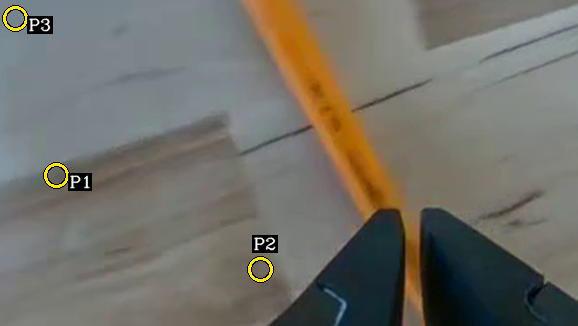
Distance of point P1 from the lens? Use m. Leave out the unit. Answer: 0.117
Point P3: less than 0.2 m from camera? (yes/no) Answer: yes
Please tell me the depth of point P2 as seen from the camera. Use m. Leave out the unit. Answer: 0.125
